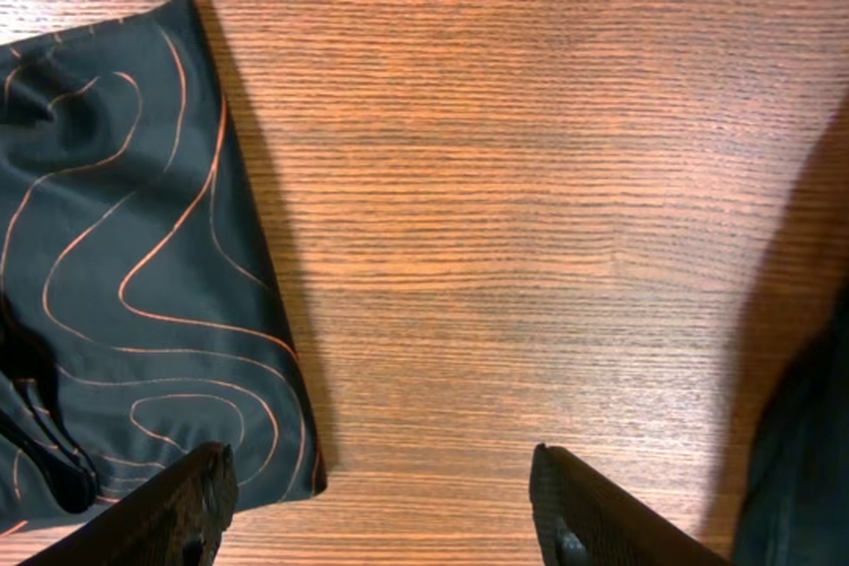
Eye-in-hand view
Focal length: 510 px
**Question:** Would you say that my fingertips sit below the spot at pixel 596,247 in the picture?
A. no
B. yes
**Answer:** B

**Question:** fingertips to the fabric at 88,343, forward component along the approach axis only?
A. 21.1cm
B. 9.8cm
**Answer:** B

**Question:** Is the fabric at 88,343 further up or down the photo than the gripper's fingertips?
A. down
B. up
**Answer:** B

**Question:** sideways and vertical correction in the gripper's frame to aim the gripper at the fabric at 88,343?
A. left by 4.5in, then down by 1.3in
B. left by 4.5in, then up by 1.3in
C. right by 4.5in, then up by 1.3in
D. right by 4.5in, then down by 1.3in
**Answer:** A

